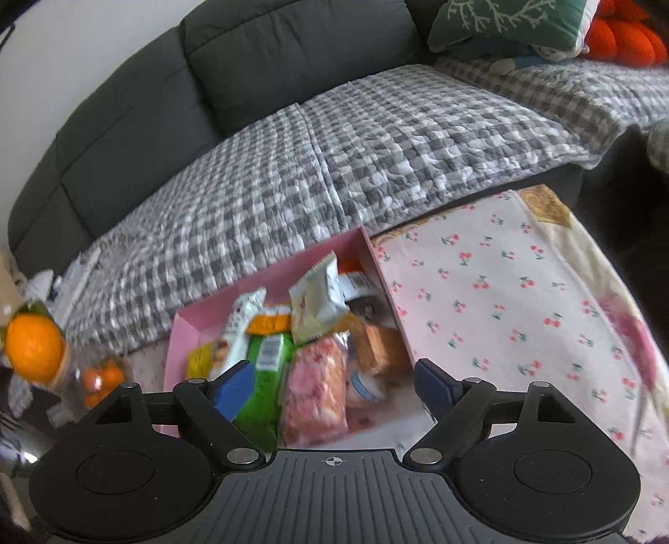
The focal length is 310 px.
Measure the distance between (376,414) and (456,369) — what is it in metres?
0.073

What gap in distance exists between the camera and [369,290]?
28.1 centimetres

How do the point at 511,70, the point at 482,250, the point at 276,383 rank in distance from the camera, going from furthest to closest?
1. the point at 511,70
2. the point at 482,250
3. the point at 276,383

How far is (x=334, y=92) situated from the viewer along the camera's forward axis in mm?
602

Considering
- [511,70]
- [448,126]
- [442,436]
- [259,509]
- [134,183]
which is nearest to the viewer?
[259,509]

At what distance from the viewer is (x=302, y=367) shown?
22.2 cm

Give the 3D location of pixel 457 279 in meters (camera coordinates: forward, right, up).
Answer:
(0.280, 0.115, 0.009)

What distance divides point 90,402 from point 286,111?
0.683 metres

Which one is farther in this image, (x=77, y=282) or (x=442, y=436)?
(x=77, y=282)

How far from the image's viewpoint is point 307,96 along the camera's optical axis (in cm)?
62.9

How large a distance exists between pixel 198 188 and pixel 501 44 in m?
0.650

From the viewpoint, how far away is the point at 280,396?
23.5 centimetres

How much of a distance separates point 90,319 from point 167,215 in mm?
252

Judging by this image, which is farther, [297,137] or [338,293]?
[297,137]

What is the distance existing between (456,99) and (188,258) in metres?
0.444

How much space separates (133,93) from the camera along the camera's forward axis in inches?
24.34

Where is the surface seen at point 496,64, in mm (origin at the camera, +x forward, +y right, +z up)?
(406, 298, 413)

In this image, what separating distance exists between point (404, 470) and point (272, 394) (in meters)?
0.198

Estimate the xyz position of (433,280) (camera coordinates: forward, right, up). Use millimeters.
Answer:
(290, 95, 9)

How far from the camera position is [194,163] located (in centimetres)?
68.6

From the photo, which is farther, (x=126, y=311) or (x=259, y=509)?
(x=126, y=311)

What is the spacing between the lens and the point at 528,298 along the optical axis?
0.236 m

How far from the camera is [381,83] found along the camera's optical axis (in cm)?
54.2
